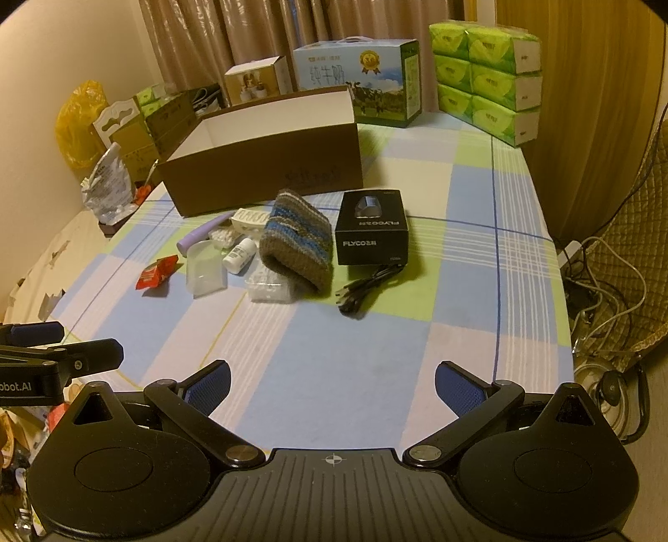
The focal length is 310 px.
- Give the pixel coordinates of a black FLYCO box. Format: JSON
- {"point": [372, 227]}
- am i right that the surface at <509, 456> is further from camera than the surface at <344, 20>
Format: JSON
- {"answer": false}
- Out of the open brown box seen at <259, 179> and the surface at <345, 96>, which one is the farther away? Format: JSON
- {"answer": "surface at <345, 96>"}
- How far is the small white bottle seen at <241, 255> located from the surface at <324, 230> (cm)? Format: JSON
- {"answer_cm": 11.4}
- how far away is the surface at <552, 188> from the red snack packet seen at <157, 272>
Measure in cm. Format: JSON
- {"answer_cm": 100.1}
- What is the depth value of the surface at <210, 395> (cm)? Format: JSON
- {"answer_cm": 10.5}
